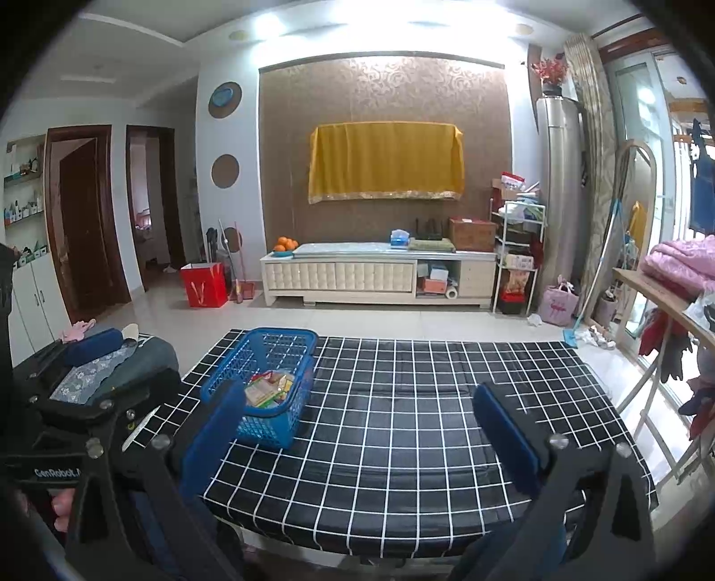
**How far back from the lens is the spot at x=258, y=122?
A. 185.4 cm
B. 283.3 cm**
A. 185.4 cm

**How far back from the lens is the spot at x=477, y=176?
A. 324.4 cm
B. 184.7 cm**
B. 184.7 cm

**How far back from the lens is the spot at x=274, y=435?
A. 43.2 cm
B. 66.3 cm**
A. 43.2 cm

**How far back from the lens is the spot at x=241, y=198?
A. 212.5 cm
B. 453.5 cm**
A. 212.5 cm

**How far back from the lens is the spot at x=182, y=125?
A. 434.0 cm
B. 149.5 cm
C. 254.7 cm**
C. 254.7 cm

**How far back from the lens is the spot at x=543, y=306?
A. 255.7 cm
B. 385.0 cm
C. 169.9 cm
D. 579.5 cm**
C. 169.9 cm

